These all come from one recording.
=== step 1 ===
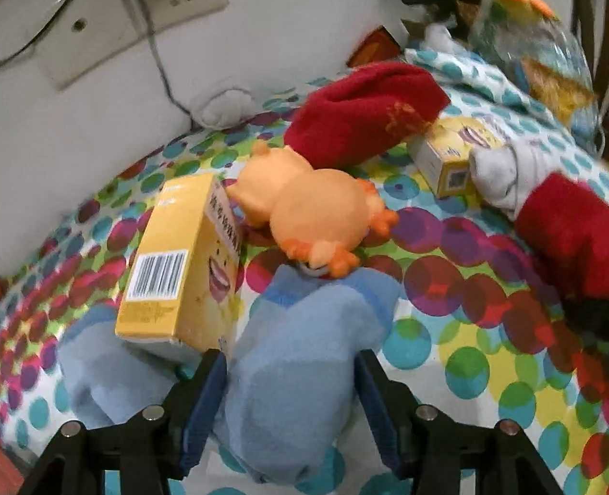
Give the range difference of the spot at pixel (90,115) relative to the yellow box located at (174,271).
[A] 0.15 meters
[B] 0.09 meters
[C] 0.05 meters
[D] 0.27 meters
[B]
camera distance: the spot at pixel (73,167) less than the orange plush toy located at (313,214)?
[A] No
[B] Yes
[A]
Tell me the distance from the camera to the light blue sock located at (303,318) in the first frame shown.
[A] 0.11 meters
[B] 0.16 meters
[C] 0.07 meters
[A]
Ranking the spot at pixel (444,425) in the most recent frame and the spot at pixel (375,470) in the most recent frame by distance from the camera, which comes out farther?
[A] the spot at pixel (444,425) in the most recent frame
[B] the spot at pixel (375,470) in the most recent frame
[B]
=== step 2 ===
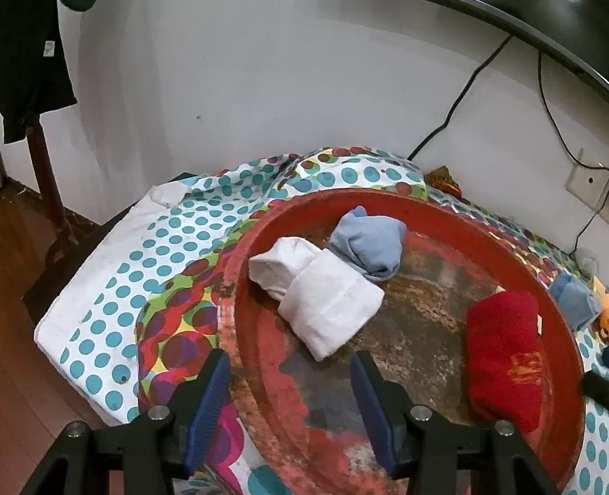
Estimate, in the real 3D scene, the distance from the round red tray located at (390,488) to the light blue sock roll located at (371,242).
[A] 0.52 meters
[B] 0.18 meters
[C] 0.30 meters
[B]
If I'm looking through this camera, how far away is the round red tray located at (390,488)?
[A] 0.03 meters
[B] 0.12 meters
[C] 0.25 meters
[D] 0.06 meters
[B]
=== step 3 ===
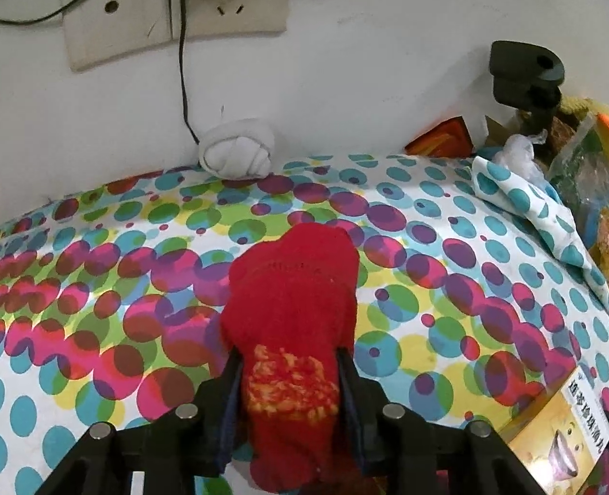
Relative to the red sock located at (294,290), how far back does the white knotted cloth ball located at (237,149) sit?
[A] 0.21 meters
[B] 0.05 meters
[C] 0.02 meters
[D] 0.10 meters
[D]
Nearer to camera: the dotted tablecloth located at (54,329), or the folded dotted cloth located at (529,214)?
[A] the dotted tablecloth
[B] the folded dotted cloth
[A]
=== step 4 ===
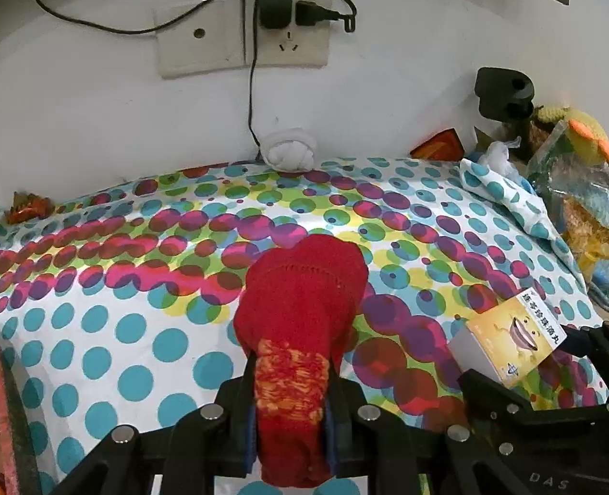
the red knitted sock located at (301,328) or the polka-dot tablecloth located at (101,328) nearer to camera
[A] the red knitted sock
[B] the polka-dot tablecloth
[A]
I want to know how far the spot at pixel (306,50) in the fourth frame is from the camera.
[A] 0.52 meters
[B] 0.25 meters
[B]
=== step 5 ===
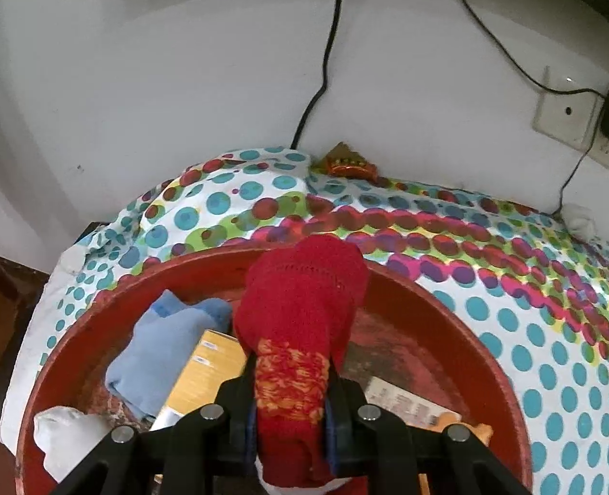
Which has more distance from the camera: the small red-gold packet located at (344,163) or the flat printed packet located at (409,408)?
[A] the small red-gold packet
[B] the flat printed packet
[A]
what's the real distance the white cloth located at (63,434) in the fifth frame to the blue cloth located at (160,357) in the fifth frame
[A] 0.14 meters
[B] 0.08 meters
[B]
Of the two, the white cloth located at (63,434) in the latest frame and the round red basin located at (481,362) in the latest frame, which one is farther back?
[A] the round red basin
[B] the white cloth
[A]
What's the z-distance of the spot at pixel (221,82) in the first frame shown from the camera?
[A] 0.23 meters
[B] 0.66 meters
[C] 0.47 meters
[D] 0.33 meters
[A]
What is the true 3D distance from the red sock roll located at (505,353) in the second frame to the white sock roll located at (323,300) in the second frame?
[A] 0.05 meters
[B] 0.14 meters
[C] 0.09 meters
[B]
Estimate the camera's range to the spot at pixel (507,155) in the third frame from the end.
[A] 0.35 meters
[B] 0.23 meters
[B]
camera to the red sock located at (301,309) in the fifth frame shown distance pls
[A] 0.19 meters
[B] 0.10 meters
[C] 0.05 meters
[B]
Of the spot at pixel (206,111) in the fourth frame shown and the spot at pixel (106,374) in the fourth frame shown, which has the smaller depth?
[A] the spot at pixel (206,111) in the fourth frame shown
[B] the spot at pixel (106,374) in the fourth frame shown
[B]
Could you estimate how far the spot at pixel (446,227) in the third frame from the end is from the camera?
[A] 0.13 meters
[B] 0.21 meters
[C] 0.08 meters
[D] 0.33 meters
[B]
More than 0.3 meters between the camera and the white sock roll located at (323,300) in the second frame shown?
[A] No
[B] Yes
[A]
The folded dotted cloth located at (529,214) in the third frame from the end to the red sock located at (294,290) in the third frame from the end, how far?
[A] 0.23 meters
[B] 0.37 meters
[A]
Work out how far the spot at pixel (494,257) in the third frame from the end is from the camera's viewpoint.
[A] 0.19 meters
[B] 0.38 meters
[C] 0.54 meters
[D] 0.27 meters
[A]
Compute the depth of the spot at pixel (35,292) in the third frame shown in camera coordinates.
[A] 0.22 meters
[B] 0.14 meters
[B]
